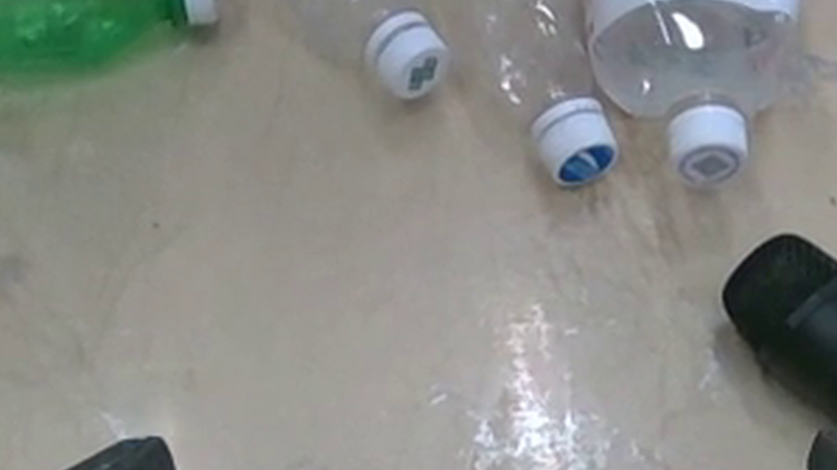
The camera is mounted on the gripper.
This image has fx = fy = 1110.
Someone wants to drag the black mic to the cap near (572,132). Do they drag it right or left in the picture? left
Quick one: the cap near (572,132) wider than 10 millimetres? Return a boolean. true
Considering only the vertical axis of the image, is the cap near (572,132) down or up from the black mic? up
